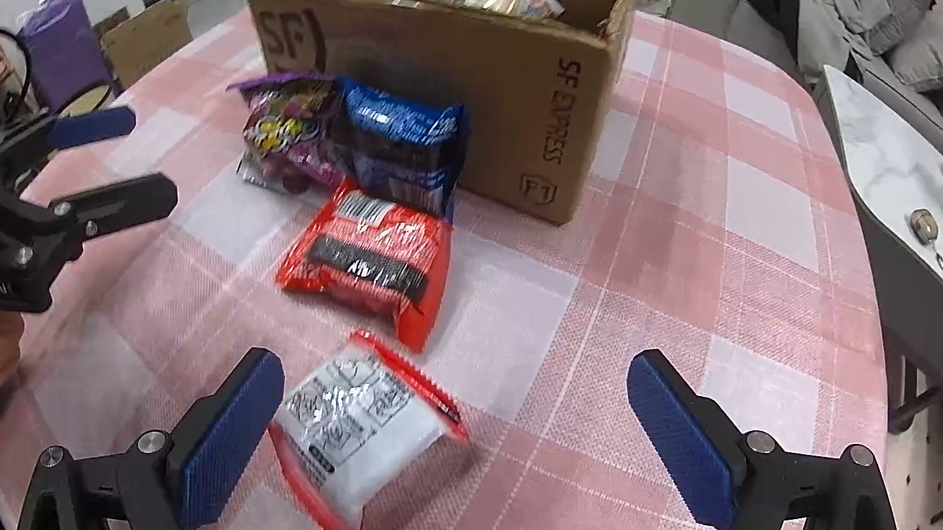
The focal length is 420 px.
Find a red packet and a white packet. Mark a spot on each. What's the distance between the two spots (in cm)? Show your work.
Red packet: pixel (372, 250), depth ≈ 18.9 cm
White packet: pixel (354, 431), depth ≈ 13.7 cm
Difference in the image plane ≈ 6.4 cm
Depth difference = 18.9 − 13.7 = 5.2 cm
Distance = √(difference in the image plane² + depth difference²) = √(6.4² + 5.2²) = 8.2 cm
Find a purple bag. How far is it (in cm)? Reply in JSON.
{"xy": [293, 137], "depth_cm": 21.1}
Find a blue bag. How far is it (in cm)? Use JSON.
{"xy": [402, 147], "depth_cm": 19.1}
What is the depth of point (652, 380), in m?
0.090
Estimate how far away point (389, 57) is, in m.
0.192
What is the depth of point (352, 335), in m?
0.184
